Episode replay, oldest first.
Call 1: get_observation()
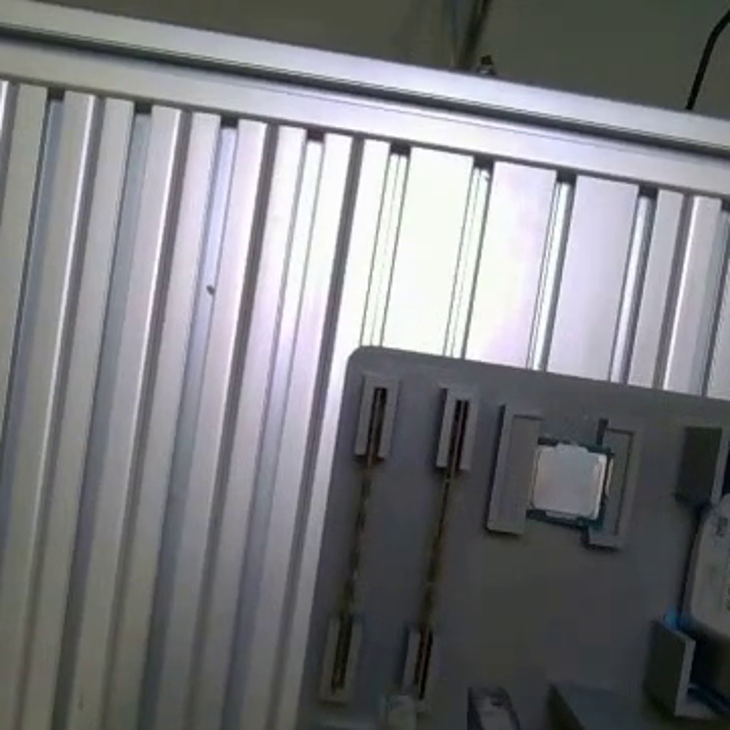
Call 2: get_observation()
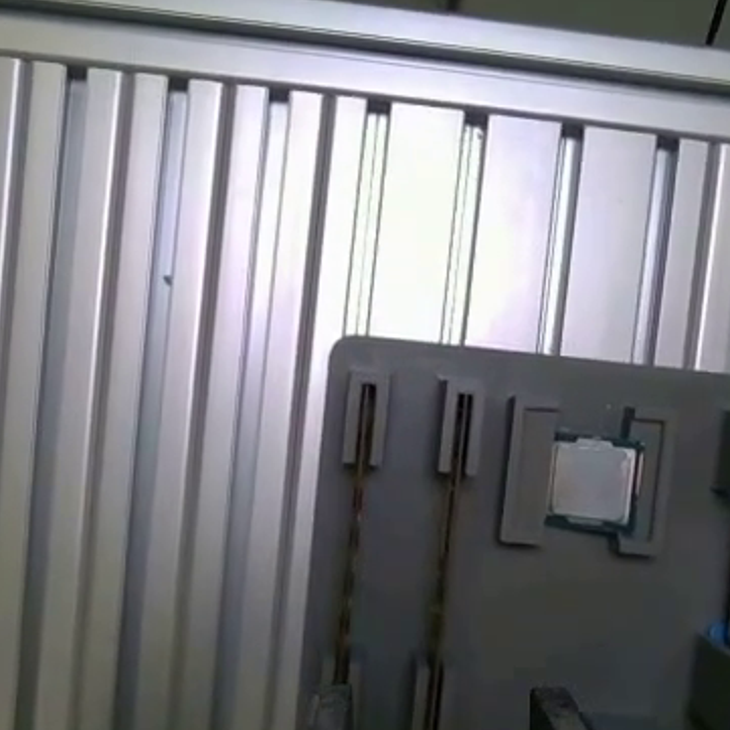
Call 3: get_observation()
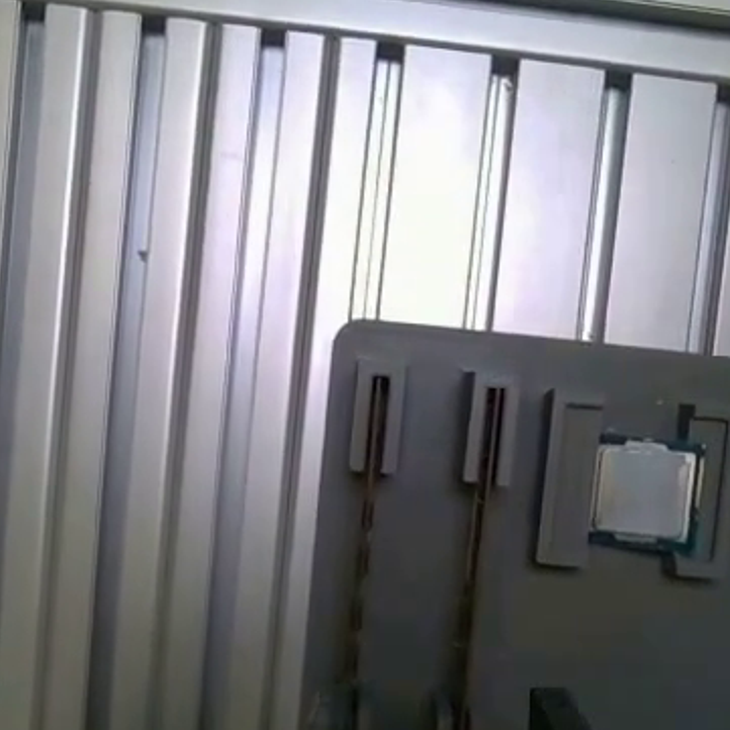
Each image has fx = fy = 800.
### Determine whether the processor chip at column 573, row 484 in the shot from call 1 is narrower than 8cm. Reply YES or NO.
YES

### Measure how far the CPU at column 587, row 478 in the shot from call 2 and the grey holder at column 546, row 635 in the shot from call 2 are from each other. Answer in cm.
6.6

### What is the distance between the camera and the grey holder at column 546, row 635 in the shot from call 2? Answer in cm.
32.2

